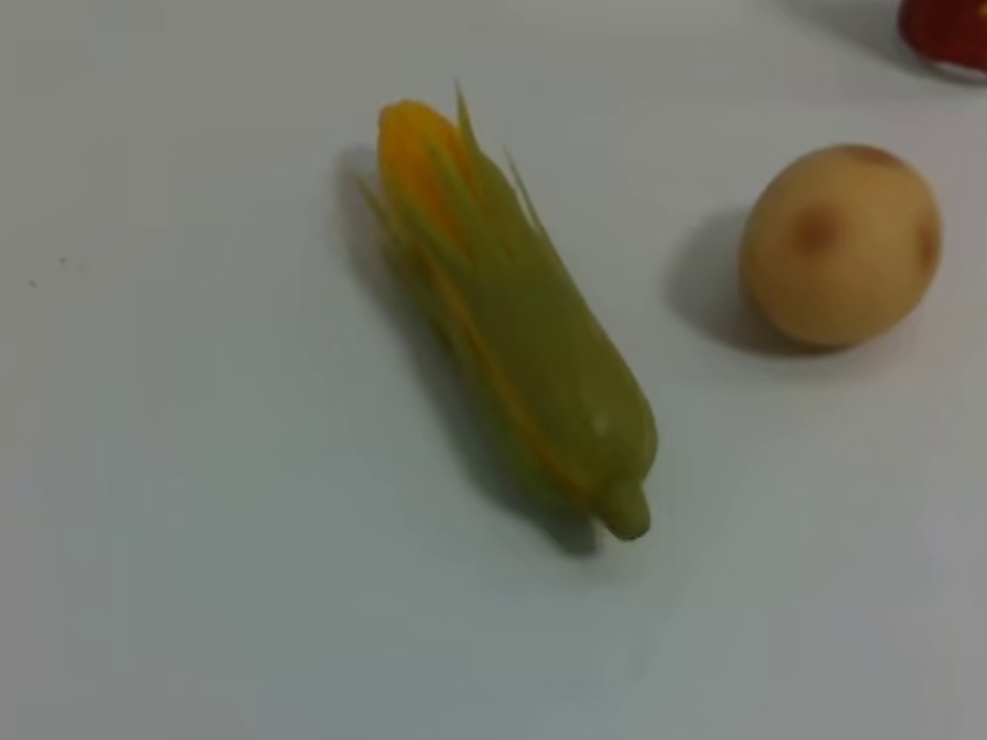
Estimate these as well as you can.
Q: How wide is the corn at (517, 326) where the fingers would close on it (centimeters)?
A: 4.7 cm.
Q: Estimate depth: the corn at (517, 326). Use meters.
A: 0.438 m.
